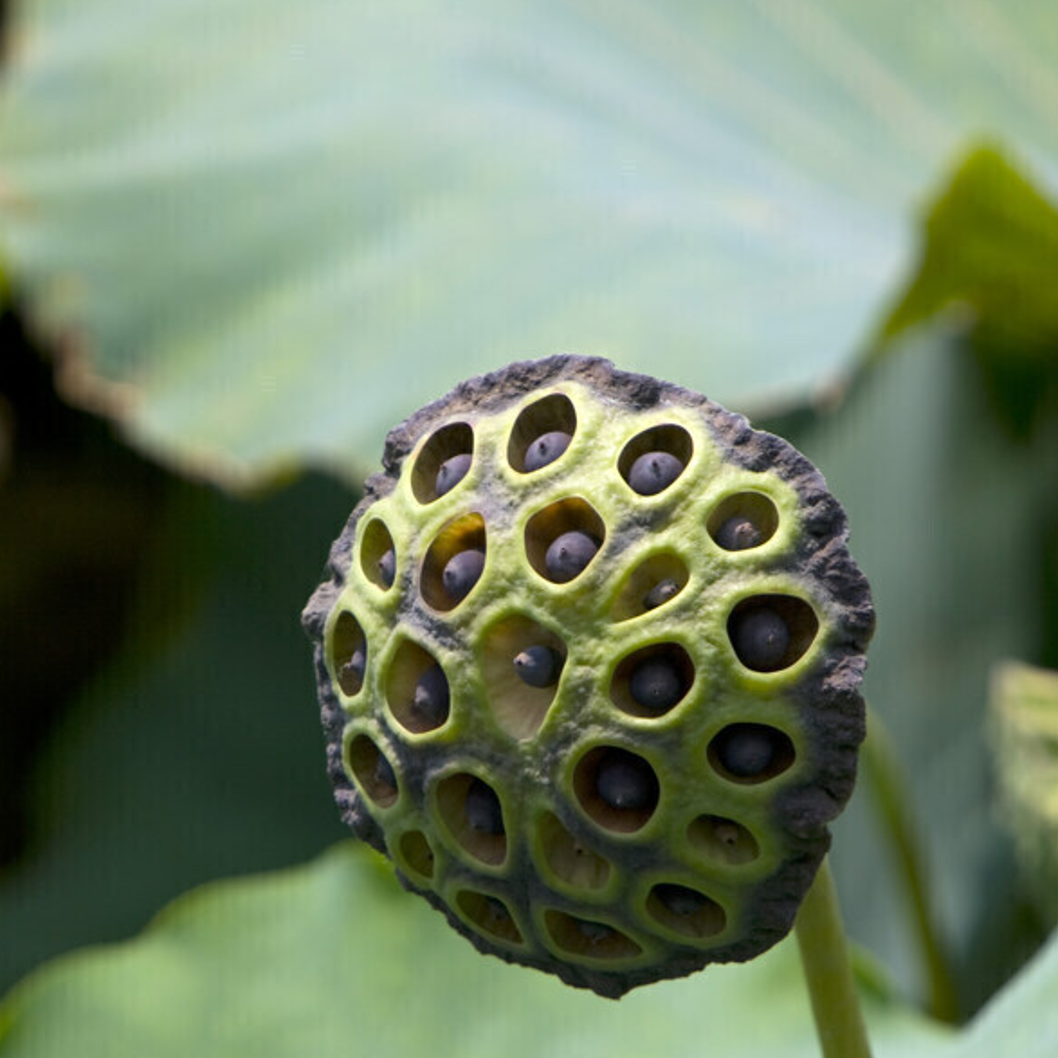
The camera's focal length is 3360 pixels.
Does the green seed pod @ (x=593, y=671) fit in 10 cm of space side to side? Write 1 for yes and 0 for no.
1

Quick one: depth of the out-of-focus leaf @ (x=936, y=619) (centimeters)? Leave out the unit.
84.1

